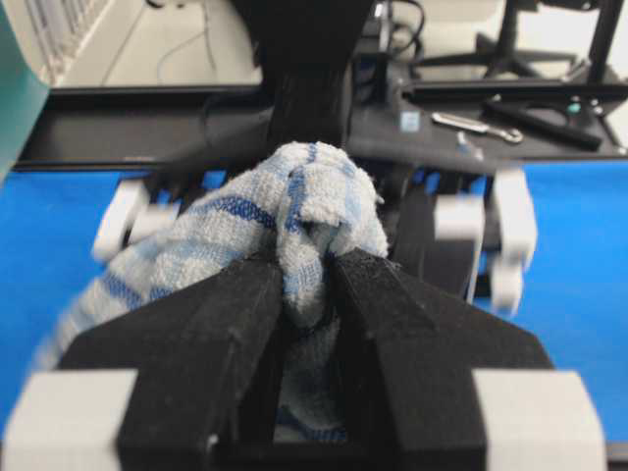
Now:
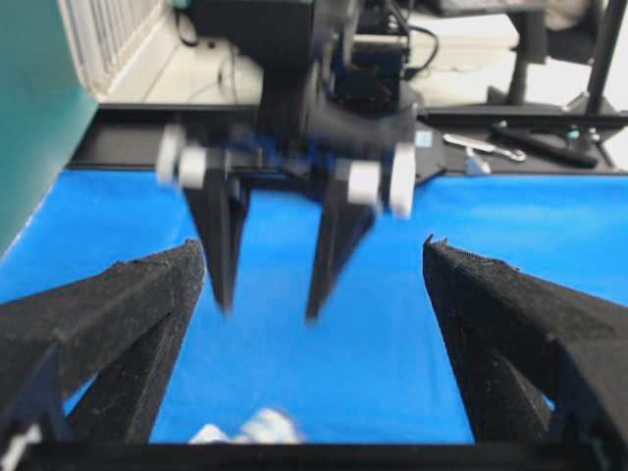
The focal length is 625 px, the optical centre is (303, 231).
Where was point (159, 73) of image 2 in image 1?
[131, 29]
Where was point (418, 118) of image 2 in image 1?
[403, 95]
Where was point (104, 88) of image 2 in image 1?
[71, 51]
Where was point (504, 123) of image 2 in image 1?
[498, 97]
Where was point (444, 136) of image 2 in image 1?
[433, 116]
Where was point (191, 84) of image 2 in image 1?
[165, 41]
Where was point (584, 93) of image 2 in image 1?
[585, 61]
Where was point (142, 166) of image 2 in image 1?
[98, 165]
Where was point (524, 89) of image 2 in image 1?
[515, 36]
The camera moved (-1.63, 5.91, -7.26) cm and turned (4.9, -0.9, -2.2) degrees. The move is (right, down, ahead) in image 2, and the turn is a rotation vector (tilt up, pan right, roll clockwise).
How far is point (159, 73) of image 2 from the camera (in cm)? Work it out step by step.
Match in image 1: (131, 29)
Lens distortion: small
Corrected for the turn = (131, 29) rotated by (-4.9, 0.9, 2.2) degrees = (152, 81)
Disparity in y = 81 - 73 = 8 px, too small to triangulate
Depth ≈ 289.7 cm
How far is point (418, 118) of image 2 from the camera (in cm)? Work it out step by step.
Match in image 1: (403, 95)
Lens distortion: small
Corrected for the turn = (403, 95) rotated by (-4.9, 0.9, 2.2) degrees = (416, 154)
Disparity in y = 154 - 118 = 36 px
Pixels from centre = 154 - 231 = -77 px
Depth = (focal length * move down - pixels from centre * move ahead) / disparity = (625 * 5.91 - (-77) * (-7.26)) / 36 = (3693.75 - 559.02) / 36 = 3134.73 / 36 = 87.1 cm
